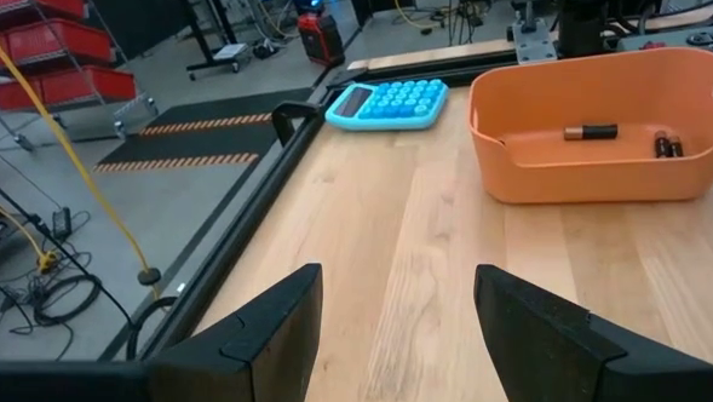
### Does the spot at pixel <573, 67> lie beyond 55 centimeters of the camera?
No

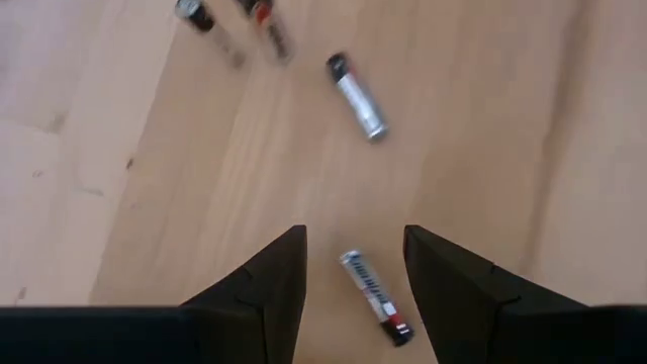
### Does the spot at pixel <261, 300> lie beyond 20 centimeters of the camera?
No

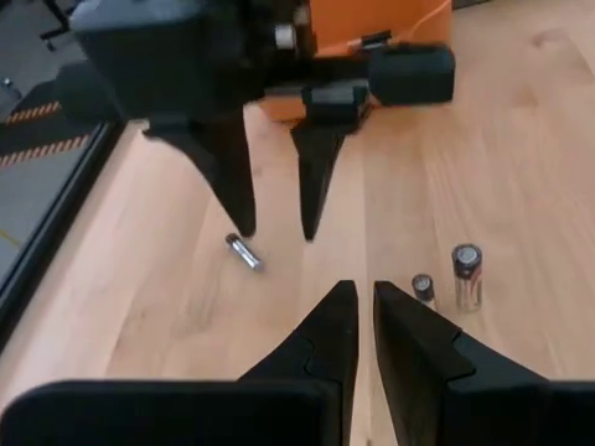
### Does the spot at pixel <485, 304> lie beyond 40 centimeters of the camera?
No

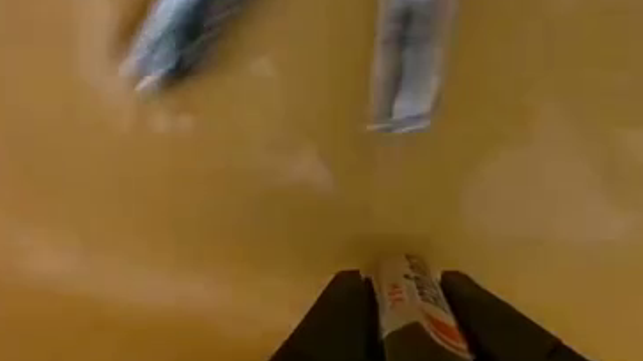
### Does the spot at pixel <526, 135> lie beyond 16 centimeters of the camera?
No

